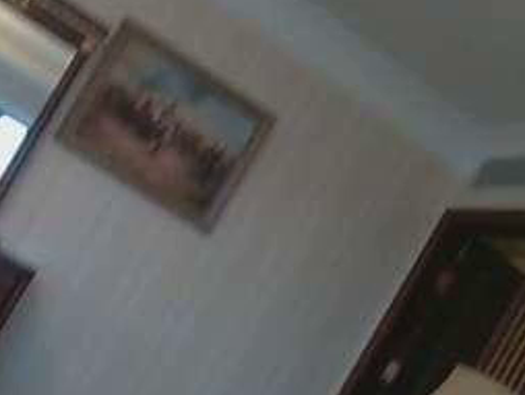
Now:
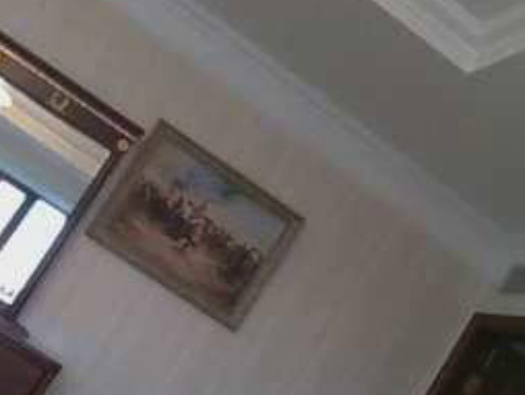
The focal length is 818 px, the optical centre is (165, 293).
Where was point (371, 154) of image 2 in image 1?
[341, 49]
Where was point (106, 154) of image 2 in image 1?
[70, 57]
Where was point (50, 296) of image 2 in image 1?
[20, 204]
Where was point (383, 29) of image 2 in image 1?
out of view
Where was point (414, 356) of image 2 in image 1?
[386, 254]
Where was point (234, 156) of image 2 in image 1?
[202, 54]
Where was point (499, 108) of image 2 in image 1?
out of view
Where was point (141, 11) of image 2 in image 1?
out of view
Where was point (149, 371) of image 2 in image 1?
[124, 276]
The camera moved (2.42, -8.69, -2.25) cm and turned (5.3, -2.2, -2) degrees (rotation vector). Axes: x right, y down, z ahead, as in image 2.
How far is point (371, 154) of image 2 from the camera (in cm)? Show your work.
Same point in image 1: (341, 49)
Lens distortion: small
Without the rotation = (341, 49) rotated by (-5.3, 2.2, 2) degrees = (377, 134)
Shift in y = 134 - 154 = -20 px
Pixels from centre = 134 - 293 = -159 px
Depth = (focal length * move down - pixels from centre * move ahead) / shift = (818 * (-8.69) - (-159) * (-2.25)) / (-20) = (-7108.42 - 357.75) / (-20) = -7466.17 / (-20) = 373.3 cm
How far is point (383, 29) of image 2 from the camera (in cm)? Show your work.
Same point in image 1: out of view, so can't triangulate
Depth by eye ~ 283.8 cm
